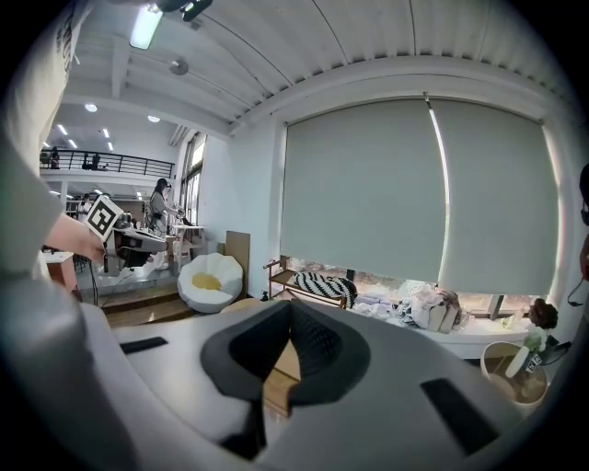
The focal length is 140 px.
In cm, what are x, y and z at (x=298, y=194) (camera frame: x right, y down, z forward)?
(7.7, -47.5, 160.5)

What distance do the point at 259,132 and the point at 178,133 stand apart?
19.259ft

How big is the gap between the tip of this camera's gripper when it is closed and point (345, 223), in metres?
1.322

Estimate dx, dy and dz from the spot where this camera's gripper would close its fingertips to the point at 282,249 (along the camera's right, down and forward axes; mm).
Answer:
(-123, 140, 1683)

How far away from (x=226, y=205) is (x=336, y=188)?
1.761 meters

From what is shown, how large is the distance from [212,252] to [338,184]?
2284 mm

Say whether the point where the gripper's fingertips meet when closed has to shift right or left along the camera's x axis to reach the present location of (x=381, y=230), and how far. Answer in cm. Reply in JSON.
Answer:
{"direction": "right", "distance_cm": 80.2}

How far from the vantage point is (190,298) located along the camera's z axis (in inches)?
53.19

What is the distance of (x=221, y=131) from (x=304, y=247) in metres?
2.328

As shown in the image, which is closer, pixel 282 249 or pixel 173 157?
pixel 282 249

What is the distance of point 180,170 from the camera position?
16.453 feet

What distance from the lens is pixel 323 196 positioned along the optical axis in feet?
4.680

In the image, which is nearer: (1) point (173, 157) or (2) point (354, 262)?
(2) point (354, 262)

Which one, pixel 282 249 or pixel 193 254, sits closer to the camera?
pixel 282 249

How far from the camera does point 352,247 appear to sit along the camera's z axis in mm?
1281

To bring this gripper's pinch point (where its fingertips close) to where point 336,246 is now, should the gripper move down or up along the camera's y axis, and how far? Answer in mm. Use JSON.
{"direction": "down", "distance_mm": 61}

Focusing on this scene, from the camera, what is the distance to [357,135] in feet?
3.796

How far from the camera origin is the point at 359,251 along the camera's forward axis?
1240mm

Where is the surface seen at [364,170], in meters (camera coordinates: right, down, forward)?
(0.687, -0.607, 1.163)

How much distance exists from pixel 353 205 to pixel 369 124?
2.817ft

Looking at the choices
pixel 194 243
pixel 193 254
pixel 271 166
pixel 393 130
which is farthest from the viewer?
pixel 193 254

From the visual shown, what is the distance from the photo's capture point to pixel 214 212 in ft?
8.108

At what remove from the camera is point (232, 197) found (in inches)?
82.08

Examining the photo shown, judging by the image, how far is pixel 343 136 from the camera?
123.9 cm

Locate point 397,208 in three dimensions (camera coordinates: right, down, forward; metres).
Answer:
(0.906, -0.229, 1.029)

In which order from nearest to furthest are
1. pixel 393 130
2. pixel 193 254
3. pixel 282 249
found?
pixel 393 130, pixel 282 249, pixel 193 254

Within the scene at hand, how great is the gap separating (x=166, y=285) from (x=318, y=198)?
7.971 feet
